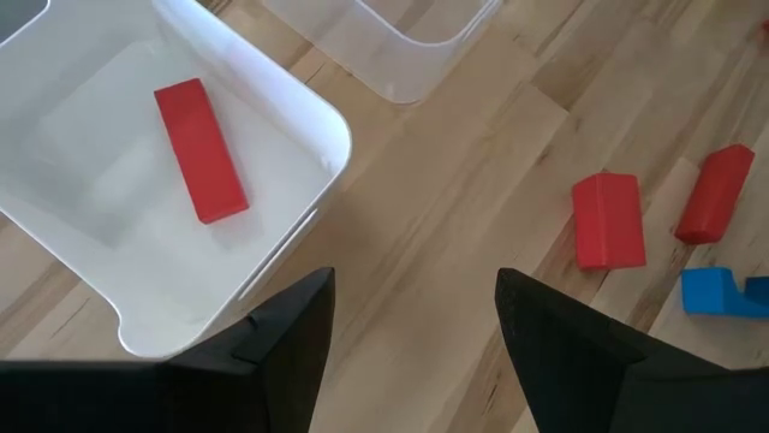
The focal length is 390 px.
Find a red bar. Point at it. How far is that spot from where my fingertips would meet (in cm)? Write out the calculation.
Where the fingertips would meet: pixel (423, 288), depth ~ 11.0 cm
Red bar: pixel (201, 152), depth ~ 24.2 cm
Ahead = object depth - fingertip depth = 24.2 - 11.0 = 13.2 cm
Right of the fingertips ~ -12.6 cm
Down from the fingertips ~ -6.1 cm
Distance = sqrt(ahead**2 + right**2 + down**2) = sqrt(13.2**2 + (-12.6)**2 + (-6.1)**2) = 19.2 cm
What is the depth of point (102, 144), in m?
0.25
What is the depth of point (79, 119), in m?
0.25
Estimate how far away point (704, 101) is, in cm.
30.9
